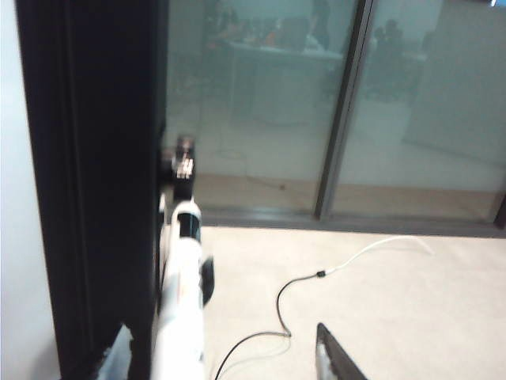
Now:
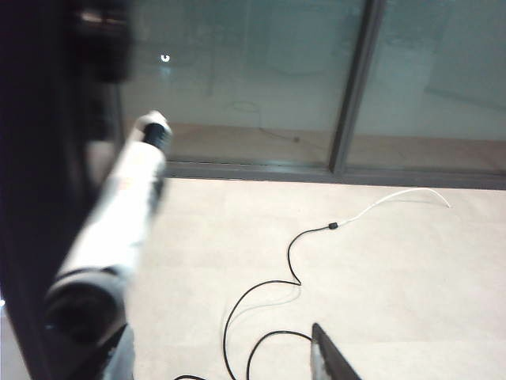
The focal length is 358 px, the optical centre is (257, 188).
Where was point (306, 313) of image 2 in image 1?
[297, 366]
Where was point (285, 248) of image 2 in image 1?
[273, 298]
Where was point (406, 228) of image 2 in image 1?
[392, 276]
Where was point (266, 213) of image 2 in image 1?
[253, 261]
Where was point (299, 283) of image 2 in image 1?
[289, 335]
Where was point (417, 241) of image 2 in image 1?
[403, 289]
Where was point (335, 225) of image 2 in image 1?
[323, 273]
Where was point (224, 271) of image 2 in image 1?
[212, 323]
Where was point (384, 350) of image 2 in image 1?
out of view
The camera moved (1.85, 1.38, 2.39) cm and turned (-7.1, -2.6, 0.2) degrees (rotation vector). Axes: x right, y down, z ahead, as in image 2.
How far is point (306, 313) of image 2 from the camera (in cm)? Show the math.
Same point in image 1: (297, 366)
Lens distortion: small
Corrected for the turn = (297, 366) rotated by (7.1, 2.6, -0.2) degrees = (312, 314)
Disparity in x = 312 - 306 = 6 px, too small to triangulate
Depth ≈ 113.3 cm
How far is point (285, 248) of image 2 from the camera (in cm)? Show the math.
Same point in image 1: (273, 298)
Lens distortion: small
Corrected for the turn = (273, 298) rotated by (7.1, 2.6, -0.2) degrees = (289, 251)
Disparity in x = 289 - 285 = 4 px, too small to triangulate
Depth ≈ 138.7 cm
